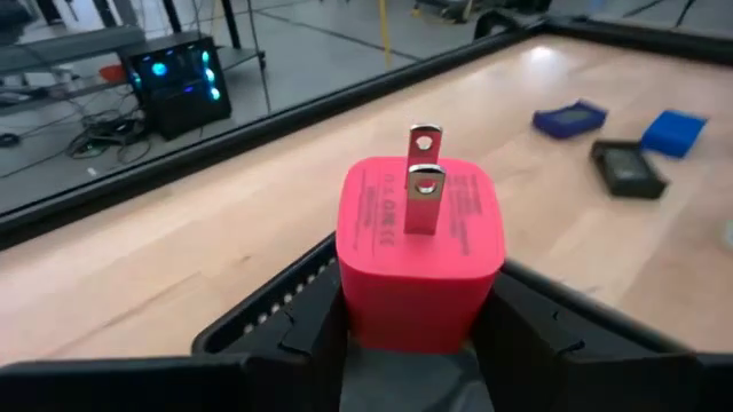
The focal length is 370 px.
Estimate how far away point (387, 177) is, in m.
0.091
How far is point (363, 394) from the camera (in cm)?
17.1
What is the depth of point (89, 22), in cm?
231.0
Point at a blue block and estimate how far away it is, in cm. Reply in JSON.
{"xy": [672, 132], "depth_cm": 31.7}
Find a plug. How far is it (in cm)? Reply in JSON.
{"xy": [418, 227], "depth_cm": 7.8}
